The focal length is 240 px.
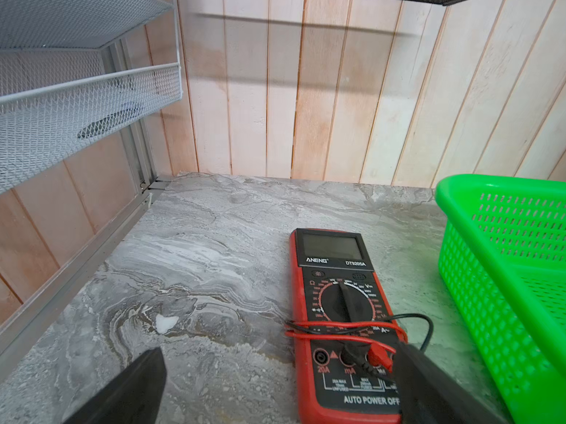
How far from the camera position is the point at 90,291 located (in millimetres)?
240

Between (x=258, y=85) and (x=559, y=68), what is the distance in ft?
1.528

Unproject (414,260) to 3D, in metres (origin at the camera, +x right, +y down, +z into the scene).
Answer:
(0.163, 0.057, 0.307)

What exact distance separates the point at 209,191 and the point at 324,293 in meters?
0.270

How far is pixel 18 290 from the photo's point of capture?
0.263 m

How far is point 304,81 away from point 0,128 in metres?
0.362

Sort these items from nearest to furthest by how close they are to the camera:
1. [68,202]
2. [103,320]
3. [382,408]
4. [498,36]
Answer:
1. [382,408]
2. [103,320]
3. [68,202]
4. [498,36]

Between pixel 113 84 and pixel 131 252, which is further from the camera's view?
pixel 131 252

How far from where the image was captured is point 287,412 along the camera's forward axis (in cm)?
17.4

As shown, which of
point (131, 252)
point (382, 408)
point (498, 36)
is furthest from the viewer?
point (498, 36)

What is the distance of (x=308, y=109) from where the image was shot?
1.391ft

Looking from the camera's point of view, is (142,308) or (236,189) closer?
(142,308)

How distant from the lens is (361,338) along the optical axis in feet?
0.571

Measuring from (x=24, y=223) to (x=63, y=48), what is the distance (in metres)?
0.198

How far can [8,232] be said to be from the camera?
0.863ft

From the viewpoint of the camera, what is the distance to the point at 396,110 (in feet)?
1.389

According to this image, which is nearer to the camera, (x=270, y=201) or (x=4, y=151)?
(x=4, y=151)

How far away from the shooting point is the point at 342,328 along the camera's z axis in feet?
0.614

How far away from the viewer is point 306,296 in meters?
0.212

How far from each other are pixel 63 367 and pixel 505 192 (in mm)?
442

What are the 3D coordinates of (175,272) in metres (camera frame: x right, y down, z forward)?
(-0.118, 0.063, 0.267)

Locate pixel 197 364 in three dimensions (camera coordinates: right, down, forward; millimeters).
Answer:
(-68, 115, 193)

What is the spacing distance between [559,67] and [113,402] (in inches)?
24.63
